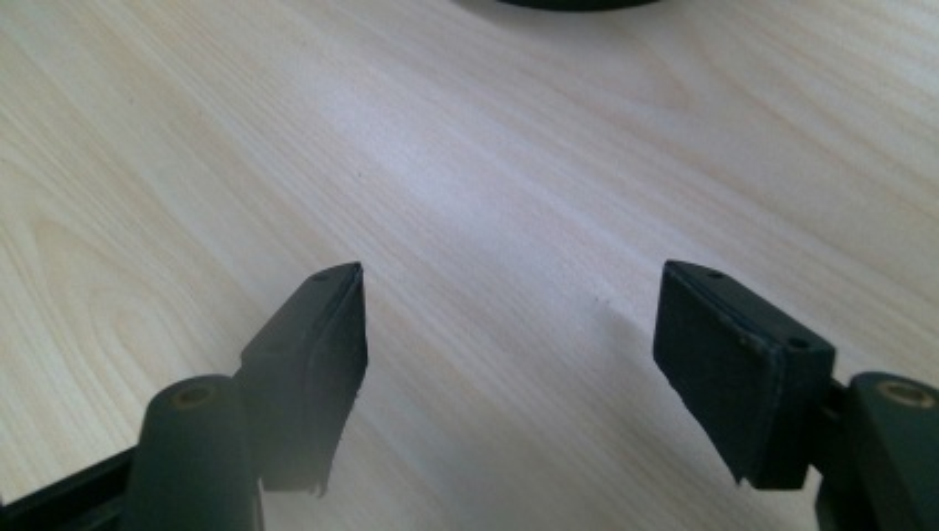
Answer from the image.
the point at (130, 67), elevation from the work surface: 0.0 centimetres
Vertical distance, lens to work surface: 13.7 centimetres
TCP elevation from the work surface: 2.6 centimetres
